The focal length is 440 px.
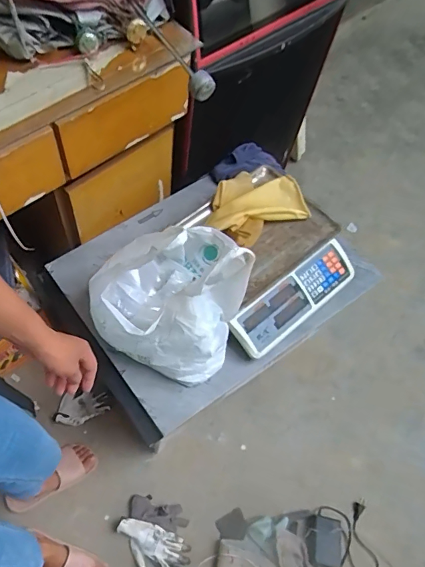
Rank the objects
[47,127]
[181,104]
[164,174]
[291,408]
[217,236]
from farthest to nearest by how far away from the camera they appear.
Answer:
1. [291,408]
2. [164,174]
3. [181,104]
4. [217,236]
5. [47,127]

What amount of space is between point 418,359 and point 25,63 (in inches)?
56.11

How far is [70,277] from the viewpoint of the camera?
1033 millimetres

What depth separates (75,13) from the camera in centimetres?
82.2

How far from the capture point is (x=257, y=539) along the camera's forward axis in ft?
3.723

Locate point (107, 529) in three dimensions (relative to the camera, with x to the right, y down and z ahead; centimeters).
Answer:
(-29.3, 68.1, 110.7)

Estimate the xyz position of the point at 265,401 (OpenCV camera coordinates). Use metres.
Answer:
(0.151, 0.370, 1.340)

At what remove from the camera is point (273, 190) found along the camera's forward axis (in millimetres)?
1041

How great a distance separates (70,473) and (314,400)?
768 mm

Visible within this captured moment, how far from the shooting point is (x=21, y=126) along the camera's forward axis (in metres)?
0.774

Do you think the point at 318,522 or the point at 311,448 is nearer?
the point at 318,522

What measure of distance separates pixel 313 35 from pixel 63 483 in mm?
1272

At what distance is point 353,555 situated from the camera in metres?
1.178

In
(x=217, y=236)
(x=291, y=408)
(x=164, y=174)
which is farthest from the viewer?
(x=291, y=408)

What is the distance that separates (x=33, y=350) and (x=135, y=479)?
32.35 inches

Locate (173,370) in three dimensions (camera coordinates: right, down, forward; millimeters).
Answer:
(-86, 181, 865)

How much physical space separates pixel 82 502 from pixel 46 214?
2.613 ft

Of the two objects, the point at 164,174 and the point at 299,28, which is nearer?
the point at 299,28

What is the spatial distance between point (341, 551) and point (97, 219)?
1.079 m

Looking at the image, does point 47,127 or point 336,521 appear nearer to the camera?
point 47,127

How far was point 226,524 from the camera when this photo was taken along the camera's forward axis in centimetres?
114.4

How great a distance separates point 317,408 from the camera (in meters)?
1.372

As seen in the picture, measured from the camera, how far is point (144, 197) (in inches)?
46.98
